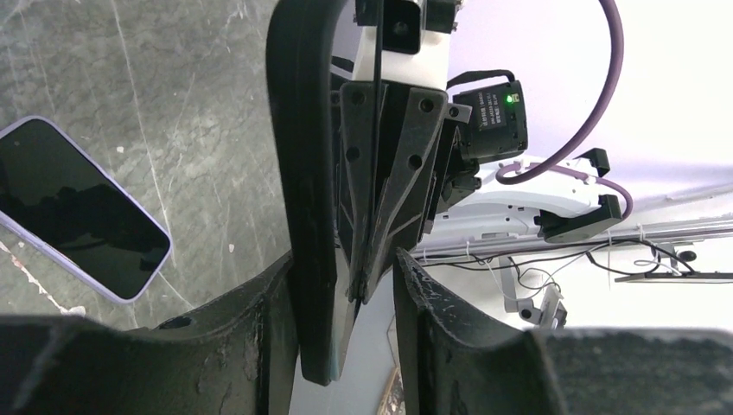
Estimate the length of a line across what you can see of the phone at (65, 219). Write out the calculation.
Real span ~ 7.8 cm
Edges: (41, 252), (103, 169)
Span in pixels = sqrt((103 - 41)**2 + (252 - 169)**2) = 104 px
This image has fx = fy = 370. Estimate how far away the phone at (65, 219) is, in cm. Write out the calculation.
Depth = focal length * real span / span in pixels = 370 * 7.8 / 104 = 27.8 cm
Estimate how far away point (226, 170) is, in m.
0.456
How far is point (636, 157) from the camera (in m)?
0.746
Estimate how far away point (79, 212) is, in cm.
28.6
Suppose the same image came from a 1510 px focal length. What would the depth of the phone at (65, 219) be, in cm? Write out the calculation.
Depth = focal length * real span / span in pixels = 1510 * 7.8 / 104 = 113.2 cm
